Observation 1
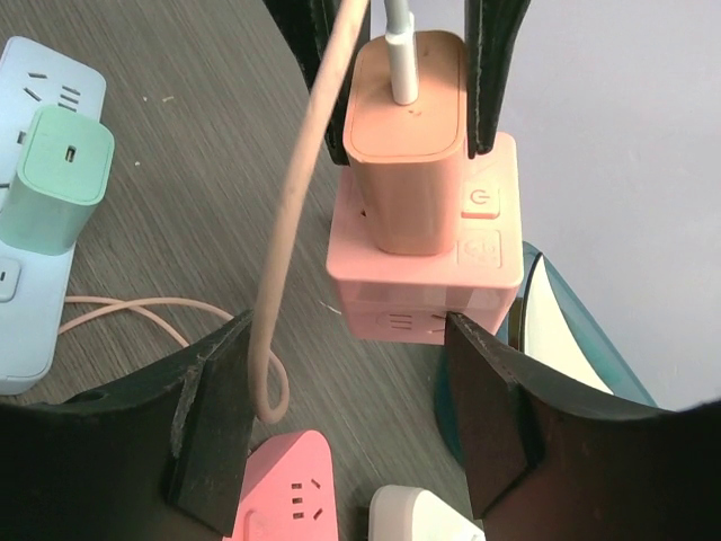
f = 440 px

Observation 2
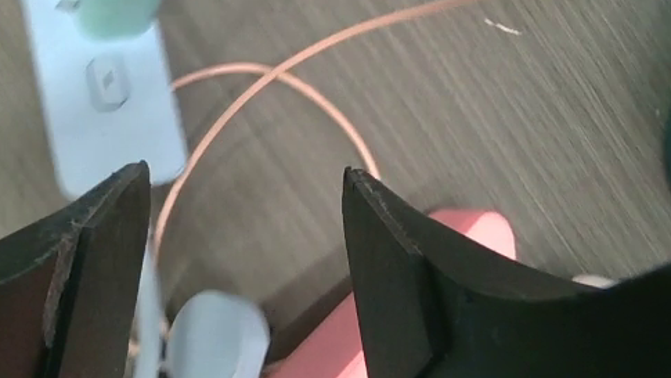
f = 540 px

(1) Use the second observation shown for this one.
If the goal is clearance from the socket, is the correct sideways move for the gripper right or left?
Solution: right
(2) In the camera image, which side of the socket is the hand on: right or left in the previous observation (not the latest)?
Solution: right
